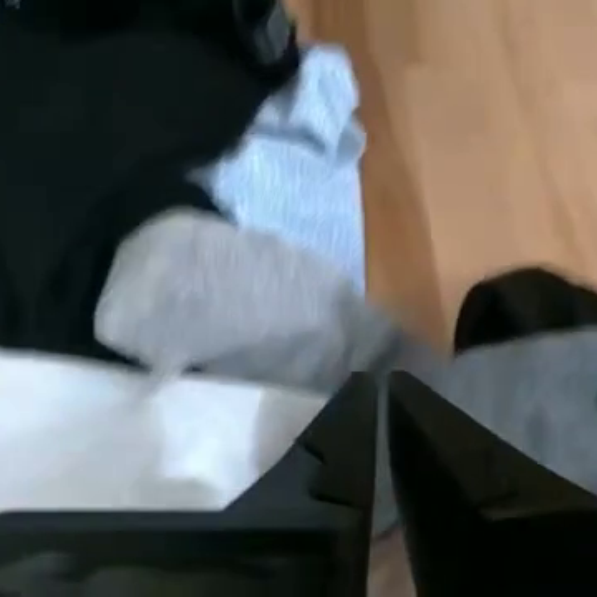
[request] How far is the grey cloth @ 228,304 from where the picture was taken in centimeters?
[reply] 17.6 cm from the camera.
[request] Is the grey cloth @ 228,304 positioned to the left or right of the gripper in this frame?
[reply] Should be left.
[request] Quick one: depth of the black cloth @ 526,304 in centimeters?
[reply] That's 19.4 cm.
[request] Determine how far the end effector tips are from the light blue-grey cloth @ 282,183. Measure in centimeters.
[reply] Approximately 15.8 cm.
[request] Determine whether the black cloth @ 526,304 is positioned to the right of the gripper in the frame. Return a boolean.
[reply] true
